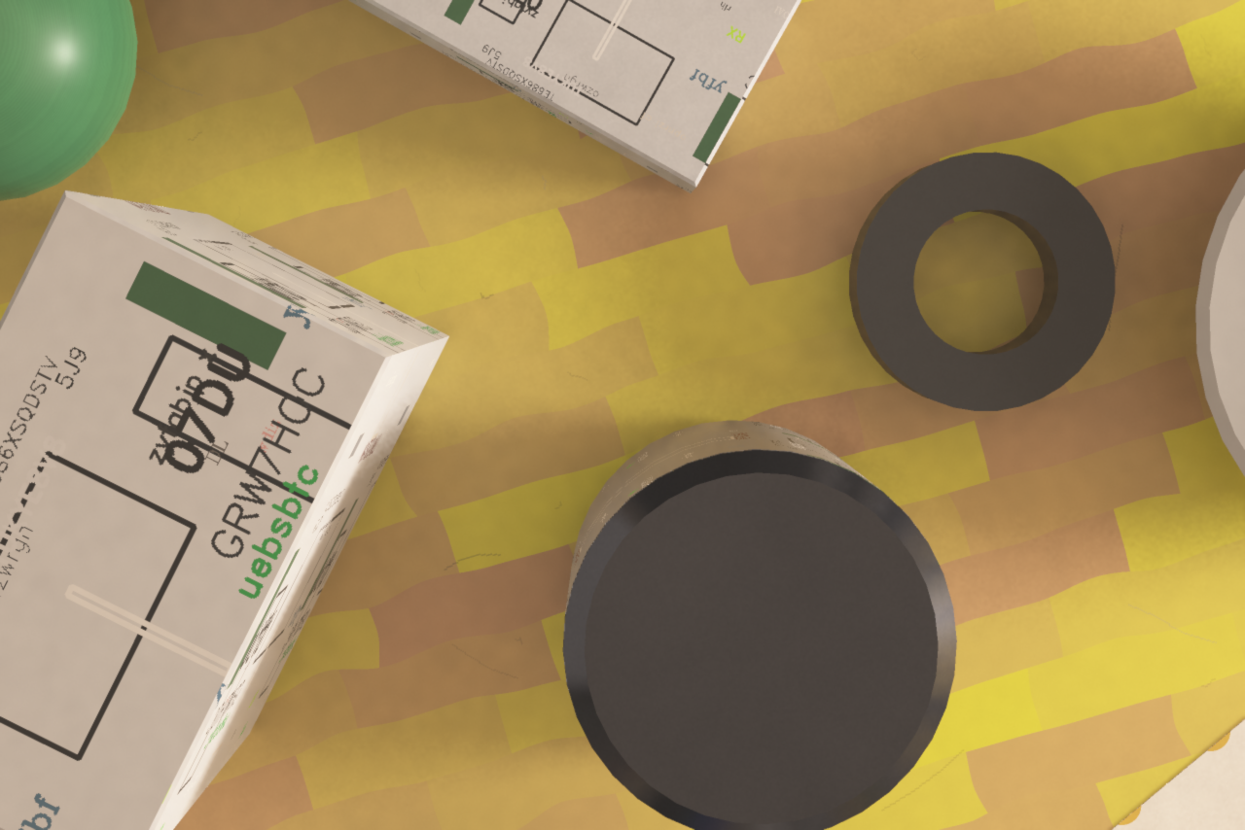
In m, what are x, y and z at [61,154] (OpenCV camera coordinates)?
(-0.117, -0.055, 0.536)

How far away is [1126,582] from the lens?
588mm

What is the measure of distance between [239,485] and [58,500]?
3.0 centimetres

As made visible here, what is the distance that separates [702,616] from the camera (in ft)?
1.57

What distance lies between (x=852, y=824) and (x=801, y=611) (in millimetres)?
129

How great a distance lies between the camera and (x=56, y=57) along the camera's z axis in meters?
0.52

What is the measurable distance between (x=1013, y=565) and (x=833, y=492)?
0.12 m

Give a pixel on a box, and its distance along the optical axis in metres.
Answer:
(172, 497), 0.431 metres

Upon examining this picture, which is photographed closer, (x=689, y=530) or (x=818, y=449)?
(x=689, y=530)

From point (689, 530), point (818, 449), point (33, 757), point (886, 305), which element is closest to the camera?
point (33, 757)

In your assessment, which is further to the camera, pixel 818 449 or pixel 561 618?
pixel 561 618

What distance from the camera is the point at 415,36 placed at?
57.1 cm

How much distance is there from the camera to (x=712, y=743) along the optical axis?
47.9 cm

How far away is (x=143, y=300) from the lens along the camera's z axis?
1.408ft

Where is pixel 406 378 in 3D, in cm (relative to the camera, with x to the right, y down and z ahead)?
(-4.2, -0.7, 50.1)

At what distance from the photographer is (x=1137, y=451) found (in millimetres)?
587

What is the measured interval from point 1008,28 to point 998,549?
119 mm

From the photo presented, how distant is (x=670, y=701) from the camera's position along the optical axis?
47.8cm
